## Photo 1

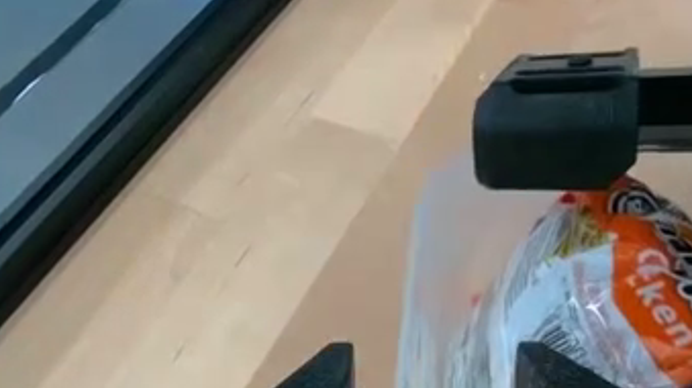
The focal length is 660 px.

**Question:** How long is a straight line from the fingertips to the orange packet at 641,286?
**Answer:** about 5.1 centimetres

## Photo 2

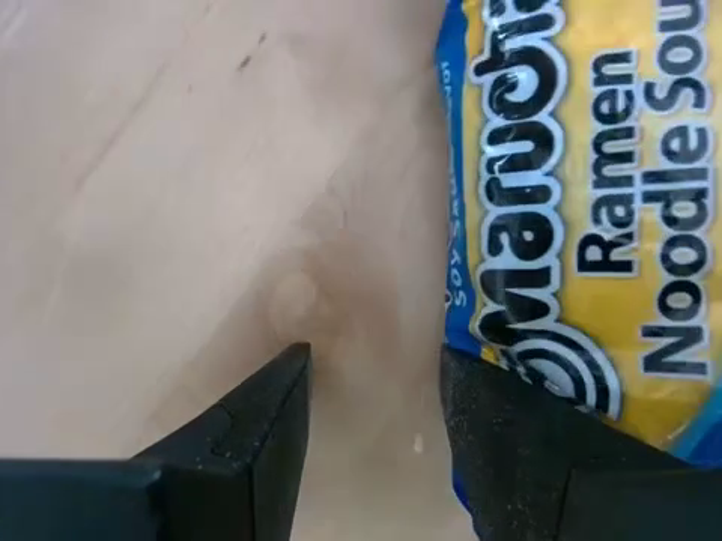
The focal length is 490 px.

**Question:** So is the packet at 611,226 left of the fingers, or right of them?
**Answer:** right

